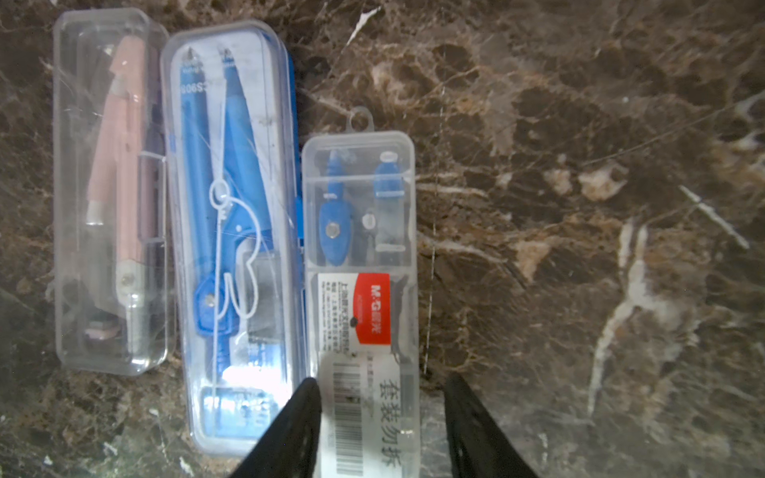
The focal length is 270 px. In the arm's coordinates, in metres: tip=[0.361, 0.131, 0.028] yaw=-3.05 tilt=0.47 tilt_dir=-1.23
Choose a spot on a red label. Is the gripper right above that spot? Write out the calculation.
Red label: at (374, 309)
Spot straight below the gripper: (382, 389)
Offset right in the picture ≈ -0.004 m
Offset up in the picture ≈ 0.026 m
Picture right, in the arm's axes = (cos(yaw), sin(yaw)) = (cos(-3.05), sin(-3.05)) = (-0.996, -0.091)
Picture up, in the arm's axes = (-sin(yaw), cos(yaw)) = (0.091, -0.996)
Move = offset right · picture right + offset up · picture up = -0.004 · (-0.996, -0.091) + 0.026 · (0.091, -0.996) = (0.006, -0.026) m
Goal = tip + move = (0.361, 0.131) + (0.006, -0.026) = (0.367, 0.105) m
Distance to move = √(0.006² + (-0.026)²) = 0.027 m
Lined up (within 0.02 m)? 0.027 ≥ 0.02, so no
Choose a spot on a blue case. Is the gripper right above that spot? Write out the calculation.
Blue case: at (232, 232)
Spot straight below the gripper: (382, 389)
Offset right in the picture ≈ -0.060 m
Offset up in the picture ≈ 0.052 m
Picture right, in the arm's axes = (cos(yaw), sin(yaw)) = (cos(-3.05), sin(-3.05)) = (-0.996, -0.091)
Picture up, in the arm's axes = (-sin(yaw), cos(yaw)) = (0.091, -0.996)
Move = offset right · picture right + offset up · picture up = -0.060 · (-0.996, -0.091) + 0.052 · (0.091, -0.996) = (0.064, -0.046) m
Goal = tip + move = (0.361, 0.131) + (0.064, -0.046) = (0.425, 0.085) m
Distance to move = √(0.064² + (-0.046)²) = 0.079 m
Lined up (within 0.02 m)? 0.079 ≥ 0.02, so no
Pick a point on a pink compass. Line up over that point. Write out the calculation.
Pink compass: at (109, 189)
Spot straight below the gripper: (382, 389)
Offset right in the picture ≈ -0.120 m
Offset up in the picture ≈ 0.068 m
Picture right, in the arm's axes = (cos(yaw), sin(yaw)) = (cos(-3.05), sin(-3.05)) = (-0.996, -0.091)
Picture up, in the arm's axes = (-sin(yaw), cos(yaw)) = (0.091, -0.996)
Move = offset right · picture right + offset up · picture up = -0.120 · (-0.996, -0.091) + 0.068 · (0.091, -0.996) = (0.126, -0.057) m
Goal = tip + move = (0.361, 0.131) + (0.126, -0.057) = (0.487, 0.074) m
Distance to move = √(0.126² + (-0.057)²) = 0.138 m
Already lined up (within 0.02 m)? 0.138 ≥ 0.02, so no
